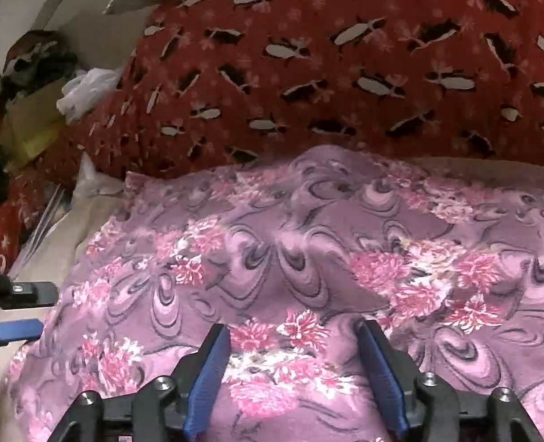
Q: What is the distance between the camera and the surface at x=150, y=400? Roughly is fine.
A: From where the picture was taken, the surface at x=150, y=400 is about 6 cm away.
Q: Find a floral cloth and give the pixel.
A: x=332, y=255
